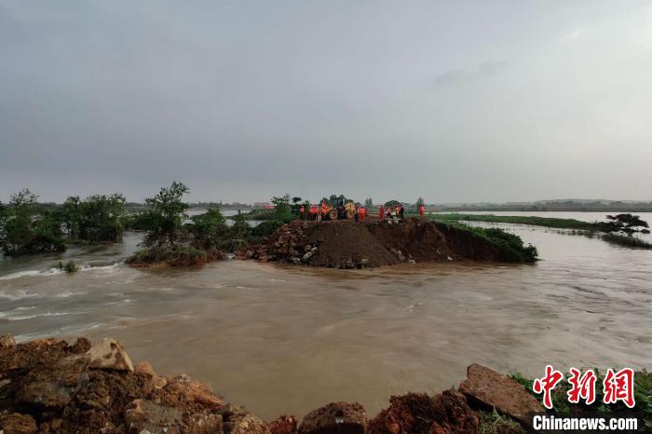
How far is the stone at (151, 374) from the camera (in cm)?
333.1
